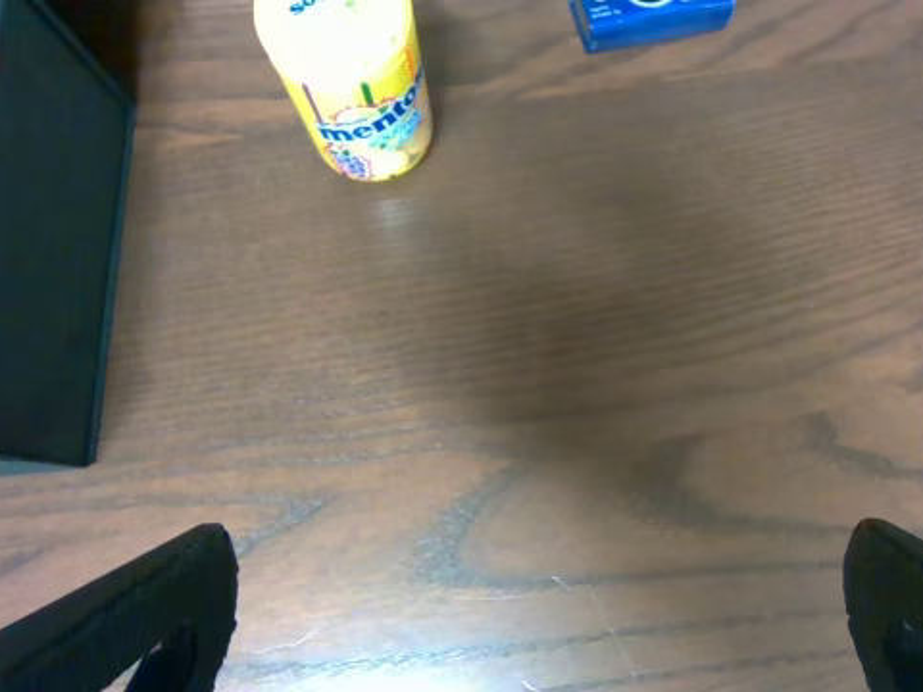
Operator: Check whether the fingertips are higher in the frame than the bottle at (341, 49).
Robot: No.
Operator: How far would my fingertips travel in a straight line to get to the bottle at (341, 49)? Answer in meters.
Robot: Straight-line range from the fingertips to the bottle at (341, 49): 0.197 m.
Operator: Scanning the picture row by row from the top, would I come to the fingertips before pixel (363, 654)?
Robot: Yes.
